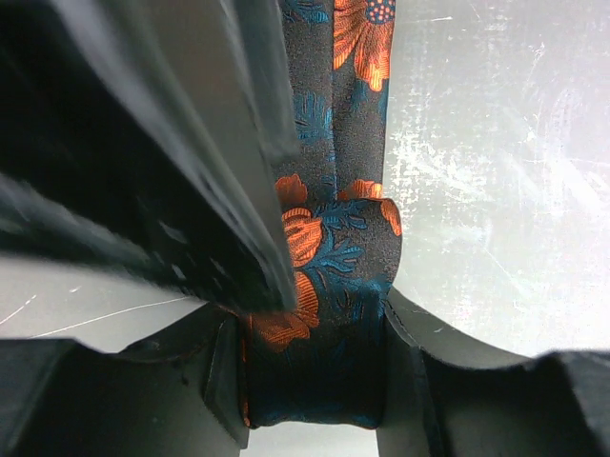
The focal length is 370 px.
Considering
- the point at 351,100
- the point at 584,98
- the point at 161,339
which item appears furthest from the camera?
the point at 584,98

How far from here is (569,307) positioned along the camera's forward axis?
6.24 inches

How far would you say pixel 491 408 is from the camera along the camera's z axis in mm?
48

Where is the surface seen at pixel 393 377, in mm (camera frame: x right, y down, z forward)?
(21, 37, 94)

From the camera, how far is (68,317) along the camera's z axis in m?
0.159

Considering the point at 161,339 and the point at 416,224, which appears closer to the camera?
the point at 161,339

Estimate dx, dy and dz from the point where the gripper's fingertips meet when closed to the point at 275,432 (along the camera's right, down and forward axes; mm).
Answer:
(-17, 77, 25)

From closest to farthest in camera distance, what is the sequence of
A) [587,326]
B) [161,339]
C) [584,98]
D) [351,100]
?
1. [161,339]
2. [351,100]
3. [584,98]
4. [587,326]

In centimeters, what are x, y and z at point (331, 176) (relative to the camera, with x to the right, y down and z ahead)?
(0.6, -1.4, 10.1)

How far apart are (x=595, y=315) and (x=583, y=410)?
16.3cm

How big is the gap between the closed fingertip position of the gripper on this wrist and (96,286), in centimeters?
9.1

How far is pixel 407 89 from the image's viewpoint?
0.135 metres

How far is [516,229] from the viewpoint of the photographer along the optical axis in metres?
0.149

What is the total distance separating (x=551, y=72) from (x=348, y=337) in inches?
4.79

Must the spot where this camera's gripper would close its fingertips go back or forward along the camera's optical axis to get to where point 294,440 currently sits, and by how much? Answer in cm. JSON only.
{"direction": "forward", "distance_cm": 2.6}

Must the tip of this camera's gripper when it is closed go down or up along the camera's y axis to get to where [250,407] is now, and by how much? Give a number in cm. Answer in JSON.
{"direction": "down", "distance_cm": 2.9}

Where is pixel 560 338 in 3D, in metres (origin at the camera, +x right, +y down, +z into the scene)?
(0.111, 0.048, 0.162)

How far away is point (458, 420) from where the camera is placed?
57 millimetres

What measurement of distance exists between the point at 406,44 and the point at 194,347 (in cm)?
12.1

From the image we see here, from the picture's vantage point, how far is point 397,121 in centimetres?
13.8

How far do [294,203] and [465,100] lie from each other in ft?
0.269

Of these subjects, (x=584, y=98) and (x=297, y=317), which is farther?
(x=584, y=98)

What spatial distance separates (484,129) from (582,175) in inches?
1.74

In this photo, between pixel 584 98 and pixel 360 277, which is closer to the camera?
pixel 360 277

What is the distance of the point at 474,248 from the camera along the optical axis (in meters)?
0.151

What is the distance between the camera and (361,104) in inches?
4.37

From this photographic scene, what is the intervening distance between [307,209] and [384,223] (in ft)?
0.066
